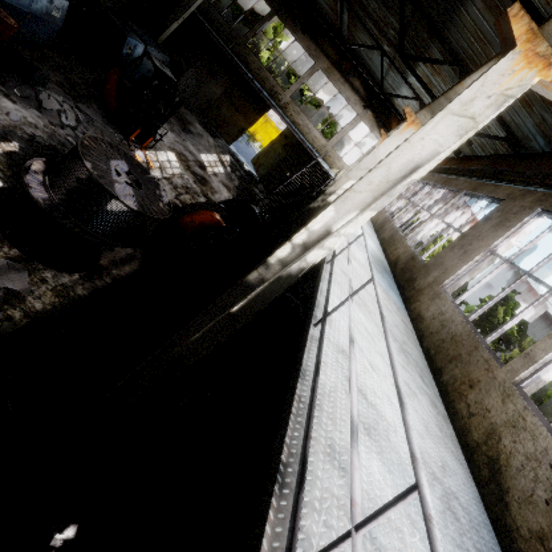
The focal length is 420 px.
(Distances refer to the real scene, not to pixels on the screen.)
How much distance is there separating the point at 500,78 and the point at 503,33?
636 millimetres

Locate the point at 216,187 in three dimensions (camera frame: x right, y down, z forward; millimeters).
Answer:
(-2503, -4054, 19285)

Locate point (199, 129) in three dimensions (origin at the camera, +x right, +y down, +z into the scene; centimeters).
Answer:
(-415, -842, 2418)

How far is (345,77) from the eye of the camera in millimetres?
24458

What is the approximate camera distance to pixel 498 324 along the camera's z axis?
50.1m

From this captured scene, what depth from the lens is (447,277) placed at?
29.2ft

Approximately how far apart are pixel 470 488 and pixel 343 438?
7.53 feet

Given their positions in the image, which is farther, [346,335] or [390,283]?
[390,283]

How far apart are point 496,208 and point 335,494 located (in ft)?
31.8

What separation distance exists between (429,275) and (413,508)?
25.3 feet

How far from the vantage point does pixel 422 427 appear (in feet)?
13.8

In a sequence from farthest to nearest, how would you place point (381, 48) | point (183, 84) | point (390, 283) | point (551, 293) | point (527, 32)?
point (183, 84) > point (381, 48) > point (390, 283) > point (551, 293) > point (527, 32)

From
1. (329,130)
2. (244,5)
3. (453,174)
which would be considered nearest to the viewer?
(453,174)

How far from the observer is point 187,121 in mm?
23213

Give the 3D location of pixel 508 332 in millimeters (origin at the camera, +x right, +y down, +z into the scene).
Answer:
(30373, 7206, 52242)

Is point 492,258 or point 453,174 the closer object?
point 492,258

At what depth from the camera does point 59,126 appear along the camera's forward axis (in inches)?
463

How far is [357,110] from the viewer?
996 inches

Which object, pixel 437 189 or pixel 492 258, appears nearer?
pixel 492 258

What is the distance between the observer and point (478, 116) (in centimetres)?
460

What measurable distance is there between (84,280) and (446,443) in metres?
6.97

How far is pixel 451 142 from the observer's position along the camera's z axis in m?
4.73

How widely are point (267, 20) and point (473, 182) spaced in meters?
18.3
